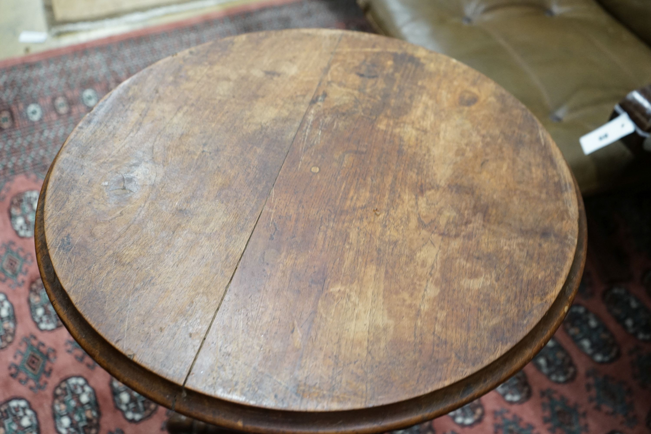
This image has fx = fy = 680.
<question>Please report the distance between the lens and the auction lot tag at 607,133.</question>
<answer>~77.2 centimeters</answer>
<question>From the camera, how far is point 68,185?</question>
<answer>~63.1 centimeters</answer>
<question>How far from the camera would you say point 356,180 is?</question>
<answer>~65.7 centimeters</answer>
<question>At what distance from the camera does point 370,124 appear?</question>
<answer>~70.3 centimeters</answer>
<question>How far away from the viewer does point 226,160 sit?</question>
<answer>~66.3 centimeters</answer>
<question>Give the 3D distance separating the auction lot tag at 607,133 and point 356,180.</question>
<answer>~31.9 centimeters</answer>
